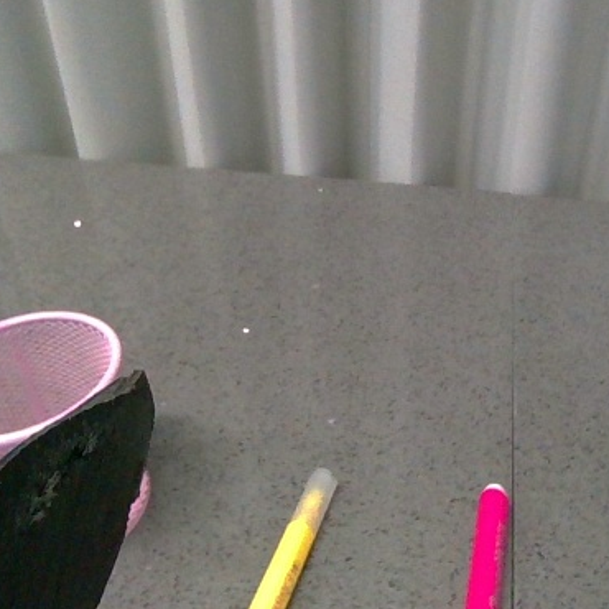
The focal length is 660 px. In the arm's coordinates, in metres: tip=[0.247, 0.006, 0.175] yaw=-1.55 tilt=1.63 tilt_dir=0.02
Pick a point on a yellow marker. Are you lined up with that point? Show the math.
Yellow marker: at (280, 567)
Going straight down, the gripper lands: below the image
Error right in the image ≈ -0.053 m
Error up in the image ≈ 0.131 m
Image right, in the arm's axes = (cos(yaw), sin(yaw)) = (cos(-1.55), sin(-1.55)) = (0.021, -1.000)
Image up, in the arm's axes = (-sin(yaw), cos(yaw)) = (1.000, 0.021)
Move = error right × image right + error up × image up = -0.053 × (0.021, -1.000) + 0.131 × (1.000, 0.021) = (0.130, 0.056) m
New position = tip + move = (0.247, 0.006) + (0.130, 0.056) = (0.377, 0.062) m
Distance to move = √(0.130² + 0.056²) = 0.142 m
Lined up (within 0.02 m)? 0.142 ≥ 0.02, so no
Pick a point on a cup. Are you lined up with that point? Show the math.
Cup: at (9, 379)
Going straight down, the gripper lands: below the image
Error right in the image ≈ -0.193 m
Error up in the image ≈ 0.191 m
Image right, in the arm's axes = (cos(yaw), sin(yaw)) = (cos(-1.55), sin(-1.55)) = (0.021, -1.000)
Image up, in the arm's axes = (-sin(yaw), cos(yaw)) = (1.000, 0.021)
Move = error right × image right + error up × image up = -0.193 × (0.021, -1.000) + 0.191 × (1.000, 0.021) = (0.187, 0.197) m
New position = tip + move = (0.247, 0.006) + (0.187, 0.197) = (0.434, 0.203) m
Distance to move = √(0.187² + 0.197²) = 0.272 m
Lined up (within 0.02 m)? 0.272 ≥ 0.02, so no
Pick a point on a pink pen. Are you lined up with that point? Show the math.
Pink pen: at (489, 567)
Going straight down, the gripper lands: below the image
Error right in the image ≈ 0.046 m
Error up in the image ≈ 0.133 m
Image right, in the arm's axes = (cos(yaw), sin(yaw)) = (cos(-1.55), sin(-1.55)) = (0.021, -1.000)
Image up, in the arm's axes = (-sin(yaw), cos(yaw)) = (1.000, 0.021)
Move = error right × image right + error up × image up = 0.046 × (0.021, -1.000) + 0.133 × (1.000, 0.021) = (0.134, -0.043) m
New position = tip + move = (0.247, 0.006) + (0.134, -0.043) = (0.381, -0.037) m
Distance to move = √(0.134² + (-0.043)²) = 0.141 m
Lined up (within 0.02 m)? 0.141 ≥ 0.02, so no
